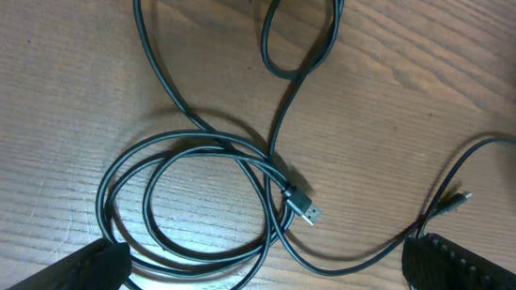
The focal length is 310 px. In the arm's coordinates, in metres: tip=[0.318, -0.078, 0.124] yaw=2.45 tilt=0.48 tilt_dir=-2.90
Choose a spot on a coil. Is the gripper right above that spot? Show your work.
Coil: at (244, 154)
Where the gripper would land: (210, 176)
Error right in the image ≈ 0.023 m
Error up in the image ≈ 0.016 m
Image right, in the arm's axes = (cos(yaw), sin(yaw)) = (cos(2.45), sin(2.45)) = (-0.770, 0.638)
Image up, in the arm's axes = (-sin(yaw), cos(yaw)) = (-0.638, -0.770)
Move = error right * image right + error up * image up = 0.023 * (-0.770, 0.638) + 0.016 * (-0.638, -0.770) = (-0.028, 0.002) m
Target = tip + move = (0.318, -0.078) + (-0.028, 0.002) = (0.290, -0.076) m
Distance to move = sqrt((-0.028)^2 + 0.002^2) = 0.028 m
Lined up (within 0.02 m)? 0.028 >= 0.02, so no
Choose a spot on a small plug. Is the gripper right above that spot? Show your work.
Small plug: at (458, 200)
Where the gripper would land: (210, 176)
Error right in the image ≈ 0.230 m
Error up in the image ≈ -0.032 m
Image right, in the arm's axes = (cos(yaw), sin(yaw)) = (cos(2.45), sin(2.45)) = (-0.770, 0.638)
Image up, in the arm's axes = (-sin(yaw), cos(yaw)) = (-0.638, -0.770)
Move = error right * image right + error up * image up = 0.230 * (-0.770, 0.638) + (-0.032) * (-0.638, -0.770) = (-0.157, 0.171) m
Target = tip + move = (0.318, -0.078) + (-0.157, 0.171) = (0.161, 0.093) m
Distance to move = sqrt((-0.157)^2 + 0.171^2) = 0.232 m
Lined up (within 0.02 m)? 0.232 >= 0.02, so no
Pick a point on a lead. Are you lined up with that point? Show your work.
Lead: at (358, 267)
Where the gripper would land: (210, 176)
Error right in the image ≈ 0.126 m
Error up in the image ≈ -0.084 m
Image right, in the arm's axes = (cos(yaw), sin(yaw)) = (cos(2.45), sin(2.45)) = (-0.770, 0.638)
Image up, in the arm's axes = (-sin(yaw), cos(yaw)) = (-0.638, -0.770)
Move = error right * image right + error up * image up = 0.126 * (-0.770, 0.638) + (-0.084) * (-0.638, -0.770) = (-0.043, 0.145) m
Target = tip + move = (0.318, -0.078) + (-0.043, 0.145) = (0.275, 0.067) m
Distance to move = sqrt((-0.043)^2 + 0.145^2) = 0.151 m
Lined up (within 0.02 m)? 0.151 >= 0.02, so no
